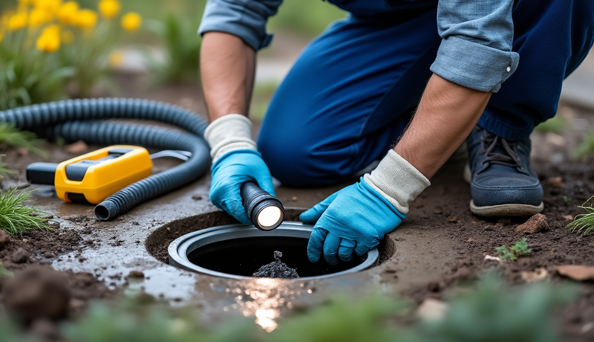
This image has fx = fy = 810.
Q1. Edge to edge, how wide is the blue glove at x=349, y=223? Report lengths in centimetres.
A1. 9.7

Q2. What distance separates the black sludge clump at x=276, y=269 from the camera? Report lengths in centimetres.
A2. 123.8

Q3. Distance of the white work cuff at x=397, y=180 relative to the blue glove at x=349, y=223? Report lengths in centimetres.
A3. 9.2

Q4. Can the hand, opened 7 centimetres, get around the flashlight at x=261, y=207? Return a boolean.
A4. True

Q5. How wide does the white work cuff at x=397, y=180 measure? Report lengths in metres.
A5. 0.071

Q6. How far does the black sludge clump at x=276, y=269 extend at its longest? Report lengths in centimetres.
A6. 6.8

